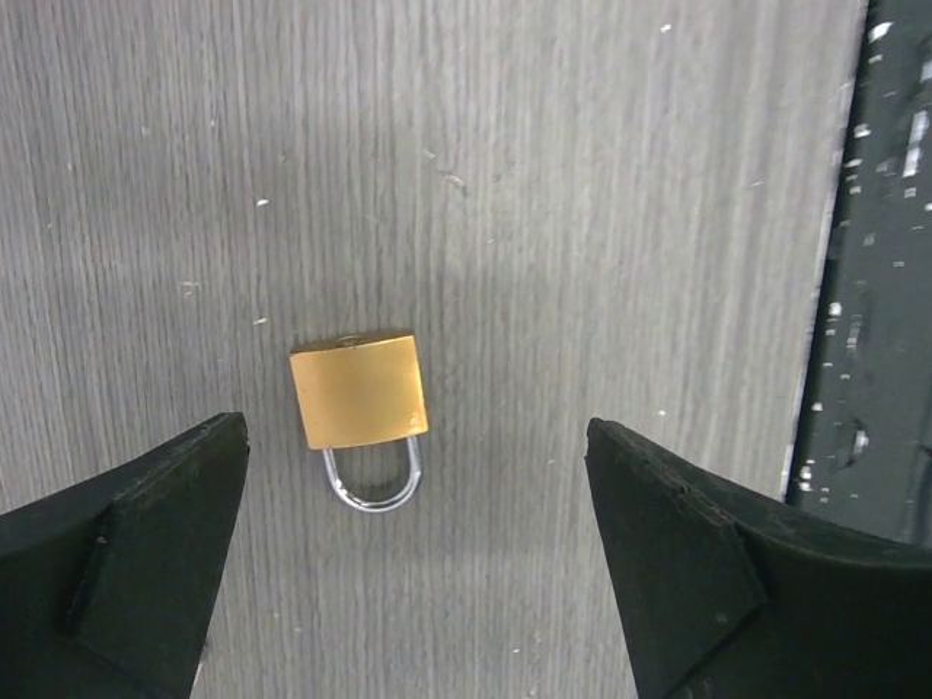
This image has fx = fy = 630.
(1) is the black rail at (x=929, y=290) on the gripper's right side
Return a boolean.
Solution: true
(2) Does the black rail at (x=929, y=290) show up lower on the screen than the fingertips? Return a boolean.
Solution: False.
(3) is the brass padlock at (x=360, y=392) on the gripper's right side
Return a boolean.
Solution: false
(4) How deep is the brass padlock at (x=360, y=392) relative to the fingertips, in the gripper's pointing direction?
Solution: 2.6 centimetres.
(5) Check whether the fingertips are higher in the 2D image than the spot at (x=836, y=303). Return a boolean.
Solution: False.
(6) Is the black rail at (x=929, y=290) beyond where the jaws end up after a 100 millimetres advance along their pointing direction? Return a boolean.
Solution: false
